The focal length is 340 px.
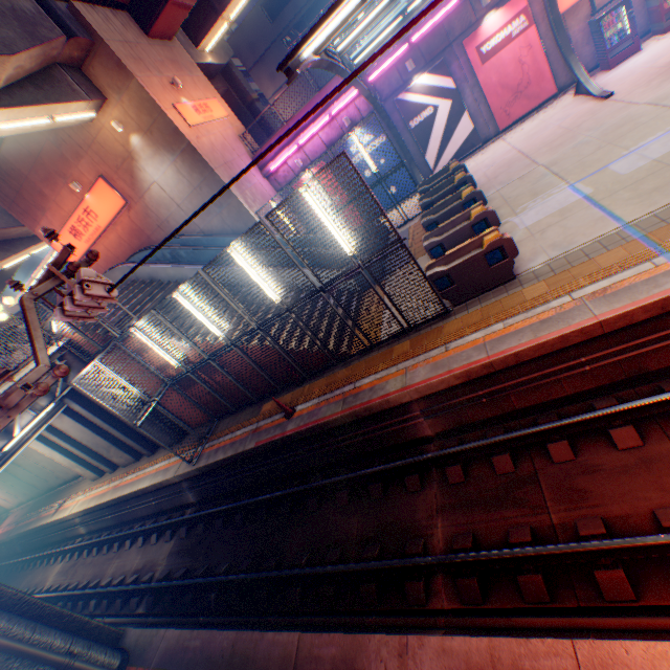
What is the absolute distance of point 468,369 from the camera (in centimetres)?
733

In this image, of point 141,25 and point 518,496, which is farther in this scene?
point 141,25

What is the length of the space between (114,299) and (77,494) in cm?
2086

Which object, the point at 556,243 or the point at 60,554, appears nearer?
the point at 556,243

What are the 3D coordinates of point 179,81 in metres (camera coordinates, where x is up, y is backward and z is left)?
(12.28, -16.20, 7.52)

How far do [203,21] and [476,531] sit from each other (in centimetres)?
2805

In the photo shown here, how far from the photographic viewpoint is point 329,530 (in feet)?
26.6

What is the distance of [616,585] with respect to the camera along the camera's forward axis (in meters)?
4.48

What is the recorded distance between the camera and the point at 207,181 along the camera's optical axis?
54.5 feet

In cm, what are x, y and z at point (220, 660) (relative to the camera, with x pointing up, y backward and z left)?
(-588, -606, 207)

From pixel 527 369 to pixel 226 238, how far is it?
15.7 meters

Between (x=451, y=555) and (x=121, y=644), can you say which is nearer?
(x=451, y=555)

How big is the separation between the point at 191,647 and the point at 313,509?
3.56 meters

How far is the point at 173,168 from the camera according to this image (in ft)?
54.0

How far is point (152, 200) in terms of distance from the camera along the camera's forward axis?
17.7 metres

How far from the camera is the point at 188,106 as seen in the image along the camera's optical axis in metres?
16.6

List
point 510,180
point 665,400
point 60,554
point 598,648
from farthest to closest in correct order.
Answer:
point 60,554 → point 510,180 → point 665,400 → point 598,648

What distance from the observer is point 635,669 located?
127 inches

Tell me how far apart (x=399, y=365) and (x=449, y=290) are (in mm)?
2416

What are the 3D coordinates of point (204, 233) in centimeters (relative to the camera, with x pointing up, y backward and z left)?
(555, -1839, 716)

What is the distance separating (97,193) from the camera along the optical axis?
58.2 ft

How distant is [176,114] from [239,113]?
12885mm

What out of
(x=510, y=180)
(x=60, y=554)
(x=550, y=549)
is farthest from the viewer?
(x=60, y=554)
